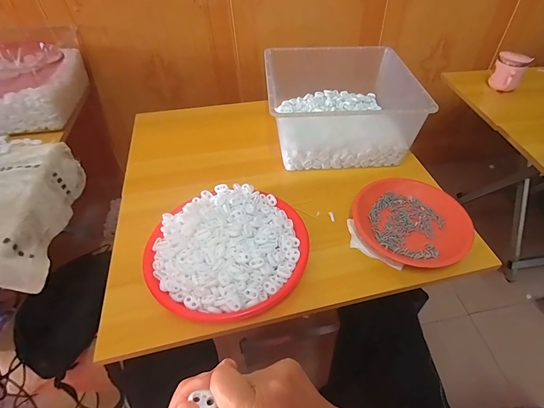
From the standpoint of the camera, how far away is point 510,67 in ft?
2.50

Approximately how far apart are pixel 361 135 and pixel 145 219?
44.4 cm

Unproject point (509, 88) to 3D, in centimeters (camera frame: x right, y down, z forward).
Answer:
(64.8, -31.5, 81.2)

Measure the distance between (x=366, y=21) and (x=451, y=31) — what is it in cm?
31.0

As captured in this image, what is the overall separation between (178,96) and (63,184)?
0.43 m

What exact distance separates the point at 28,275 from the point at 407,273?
1.993 feet

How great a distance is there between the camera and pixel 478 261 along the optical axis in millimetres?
467

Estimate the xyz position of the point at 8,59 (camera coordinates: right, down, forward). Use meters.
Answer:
(-0.617, -0.341, 0.819)

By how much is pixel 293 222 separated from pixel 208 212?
0.449ft

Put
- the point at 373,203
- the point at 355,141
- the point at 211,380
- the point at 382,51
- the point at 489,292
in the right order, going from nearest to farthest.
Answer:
the point at 211,380 < the point at 373,203 < the point at 355,141 < the point at 382,51 < the point at 489,292

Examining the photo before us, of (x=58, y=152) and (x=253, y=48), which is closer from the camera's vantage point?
(x=58, y=152)

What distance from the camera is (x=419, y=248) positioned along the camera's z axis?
19.53 inches

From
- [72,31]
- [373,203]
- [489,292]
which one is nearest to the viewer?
[373,203]

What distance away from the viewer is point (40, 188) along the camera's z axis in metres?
0.64

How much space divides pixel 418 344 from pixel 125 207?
54.2 cm

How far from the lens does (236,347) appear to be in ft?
2.67

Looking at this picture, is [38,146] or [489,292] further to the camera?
[489,292]

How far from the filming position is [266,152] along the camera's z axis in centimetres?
70.5

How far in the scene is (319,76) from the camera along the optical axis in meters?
0.76

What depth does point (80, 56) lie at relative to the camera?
0.85 meters

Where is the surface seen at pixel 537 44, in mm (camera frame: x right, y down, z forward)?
(976, -586, 1085)

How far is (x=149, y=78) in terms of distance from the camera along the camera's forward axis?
946 millimetres

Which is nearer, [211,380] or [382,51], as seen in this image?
[211,380]
